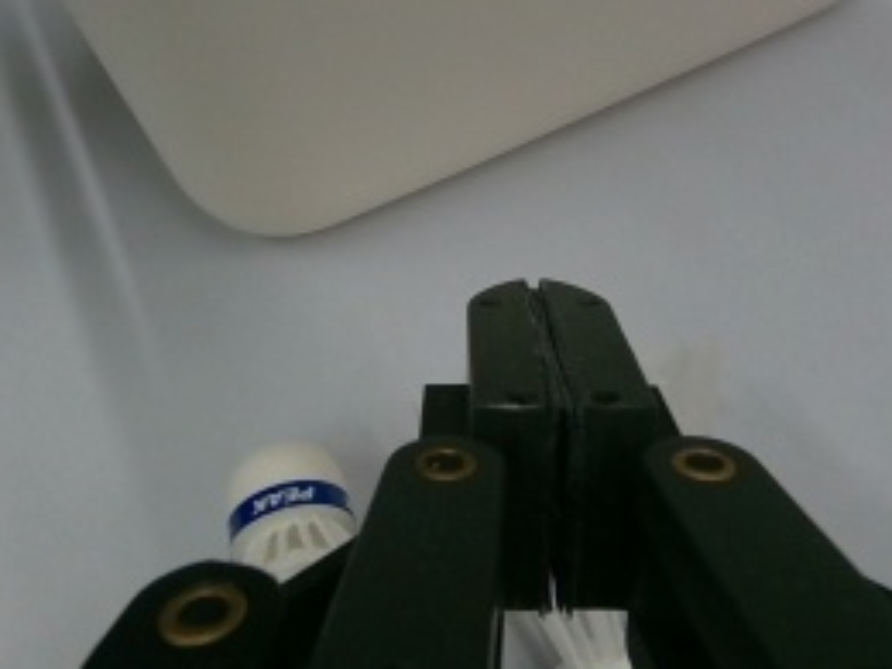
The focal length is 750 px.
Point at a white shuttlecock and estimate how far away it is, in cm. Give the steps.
Location: (289, 516)
Edges: (227, 527), (343, 496)
Size in the image = √((343 − 227)² + (527 − 496)²) = 120 px
True size ≈ 2.4 cm
Depth = focal length × true size / size in the image = 750 × 2.4 / 120 = 15.0 cm
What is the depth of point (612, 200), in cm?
21.6
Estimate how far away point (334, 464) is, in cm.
16.5
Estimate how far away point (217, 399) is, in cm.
18.9
